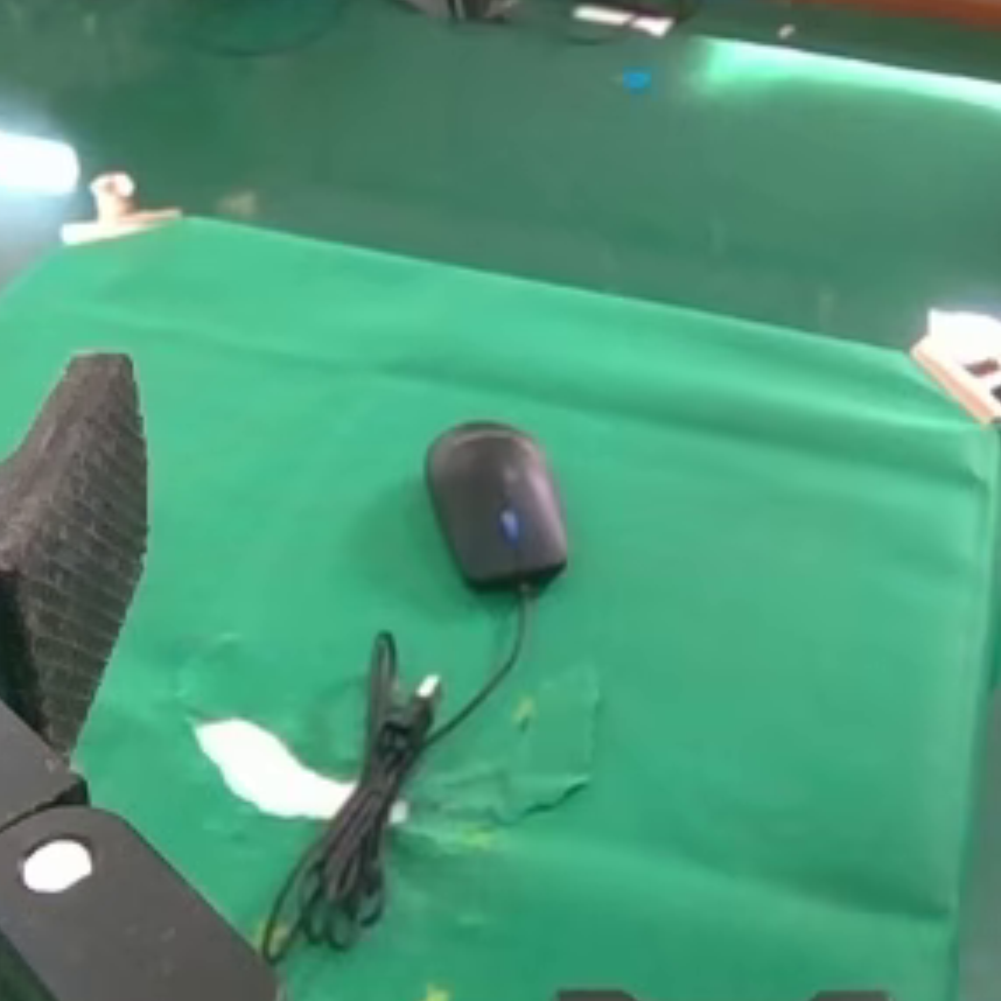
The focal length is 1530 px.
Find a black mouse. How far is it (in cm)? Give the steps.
Location: (491, 502)
Endpoints: (438, 527), (557, 487)
Apparent size = sqrt((557 - 438)**2 + (527 - 487)**2) = 126 px
Actual size ~ 6.0 cm
Depth = focal length * actual size / apparent size = 1530 * 6.0 / 126 = 72.9 cm
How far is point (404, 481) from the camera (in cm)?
78.1
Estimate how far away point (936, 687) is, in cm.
67.5
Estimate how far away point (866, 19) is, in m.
3.257
